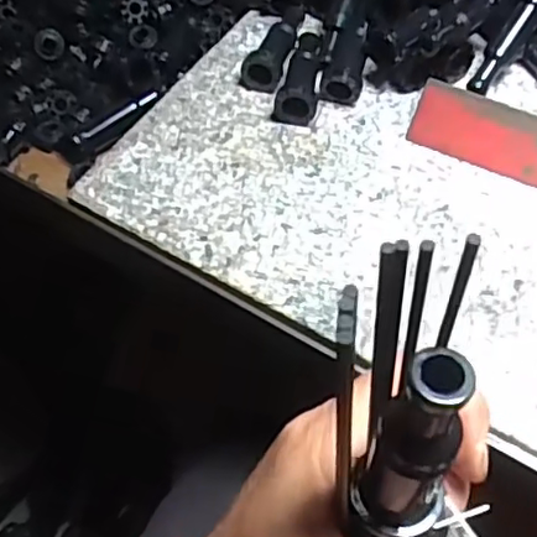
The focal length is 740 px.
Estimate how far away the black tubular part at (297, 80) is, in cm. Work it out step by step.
Endpoints: (311, 32), (290, 124)
Physical span ≈ 5.6 cm
Span in pixels = sqrt((311 - 290)^2 + (124 - 32)^2) = 94 px
Distance = focal length * physical span / span in pixels = 740 * 5.6 / 94 = 44.1 cm
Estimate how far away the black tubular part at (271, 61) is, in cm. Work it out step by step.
Endpoints: (280, 22), (254, 90)
Physical span ≈ 4.4 cm
Span in pixels = sqrt((280 - 254)^2 + (90 - 22)^2) = 73 px
Distance = focal length * physical span / span in pixels = 740 * 4.4 / 73 = 44.6 cm
